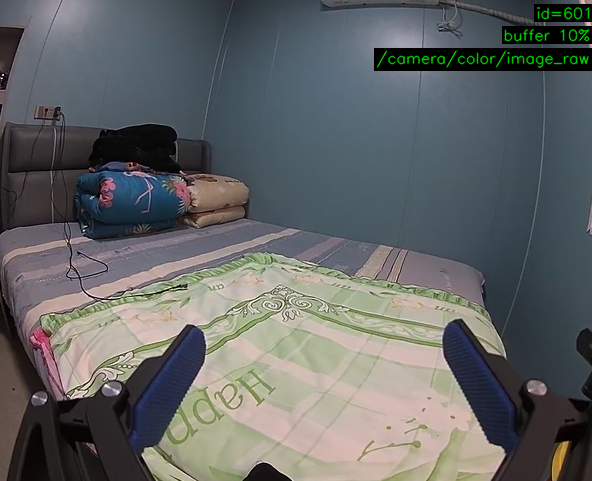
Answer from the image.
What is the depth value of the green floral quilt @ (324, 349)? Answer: Relative to the camera, the green floral quilt @ (324, 349) sits at a depth of 0.62 meters.
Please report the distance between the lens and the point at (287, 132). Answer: From the lens, the point at (287, 132) is about 2.15 meters away.
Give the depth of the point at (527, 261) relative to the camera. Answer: Relative to the camera, the point at (527, 261) sits at a depth of 1.40 meters.
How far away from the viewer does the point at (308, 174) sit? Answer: Seen from the camera, the point at (308, 174) lies at a depth of 2.11 meters.
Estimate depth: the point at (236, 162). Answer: Relative to the camera, the point at (236, 162) sits at a depth of 2.42 meters.
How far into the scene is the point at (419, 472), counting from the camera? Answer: The distance from the camera to the point at (419, 472) is 0.28 meters.
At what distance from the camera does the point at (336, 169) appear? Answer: Seen from the camera, the point at (336, 169) lies at a depth of 2.00 meters.
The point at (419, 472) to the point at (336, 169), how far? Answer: distance from the point at (419, 472) to the point at (336, 169) is roughly 1.91 meters
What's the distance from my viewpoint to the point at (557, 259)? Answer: The depth at the point at (557, 259) is 0.98 meters.
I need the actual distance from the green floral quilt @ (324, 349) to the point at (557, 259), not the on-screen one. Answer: A string stretched from the green floral quilt @ (324, 349) to the point at (557, 259) would measure 1.20 meters.
